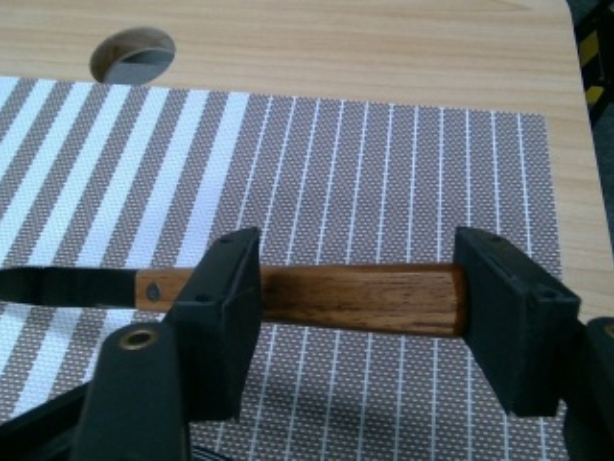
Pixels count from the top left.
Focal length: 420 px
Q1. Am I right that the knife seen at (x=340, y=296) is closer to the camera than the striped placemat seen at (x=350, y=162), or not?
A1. Yes.

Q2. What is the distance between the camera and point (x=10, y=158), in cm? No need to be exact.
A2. About 22 cm from the camera.

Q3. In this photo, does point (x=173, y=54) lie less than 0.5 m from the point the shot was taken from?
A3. Yes.

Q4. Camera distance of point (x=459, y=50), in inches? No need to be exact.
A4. I'd say 9 in.

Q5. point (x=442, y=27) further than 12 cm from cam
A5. Yes.

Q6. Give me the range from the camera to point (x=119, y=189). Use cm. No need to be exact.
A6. 21 cm.

